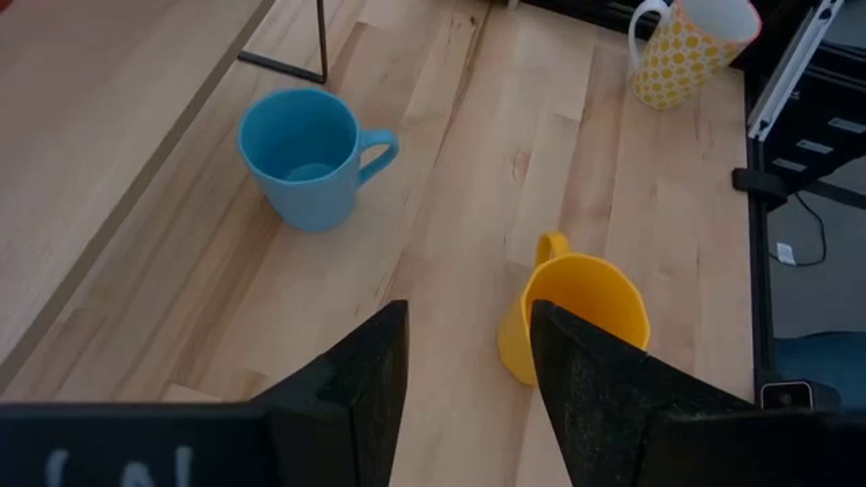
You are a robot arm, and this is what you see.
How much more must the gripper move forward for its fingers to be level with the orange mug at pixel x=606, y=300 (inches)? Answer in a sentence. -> The axial distance from the jaws to the orange mug at pixel x=606, y=300 is 7.7 in.
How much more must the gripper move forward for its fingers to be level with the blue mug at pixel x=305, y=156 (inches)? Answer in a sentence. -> The axial distance from the jaws to the blue mug at pixel x=305, y=156 is 11.8 in.
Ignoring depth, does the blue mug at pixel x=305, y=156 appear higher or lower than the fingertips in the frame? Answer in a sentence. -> In the frame, the blue mug at pixel x=305, y=156 appears higher than the fingertips.
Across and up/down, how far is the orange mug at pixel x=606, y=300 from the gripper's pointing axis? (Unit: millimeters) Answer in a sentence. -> To line the gripper up with the orange mug at pixel x=606, y=300 in its own frame, it should move 115 mm right and 92 mm down.
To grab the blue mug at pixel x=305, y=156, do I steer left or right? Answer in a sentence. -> In the photo, the blue mug at pixel x=305, y=156 is found to the left of the gripper.
